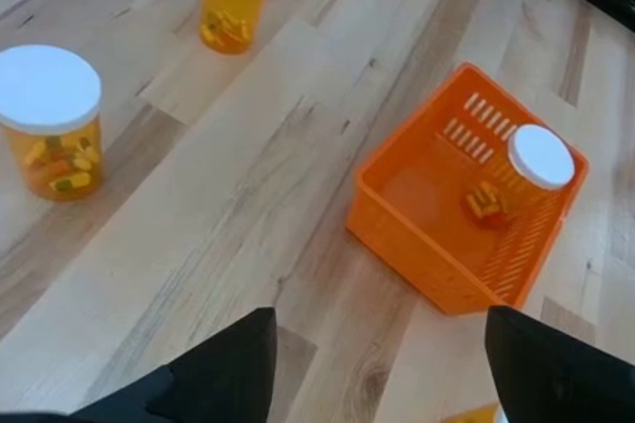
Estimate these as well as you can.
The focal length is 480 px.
Comparing how far the orange basket at x=449, y=269 and the pill bottle at x=37, y=81 are from the camera, the nearer is the pill bottle.
The direct distance between the pill bottle at x=37, y=81 and the orange basket at x=449, y=269 works out to 21.0 centimeters.
The length of the pill bottle at x=37, y=81 is about 7.3 centimeters.
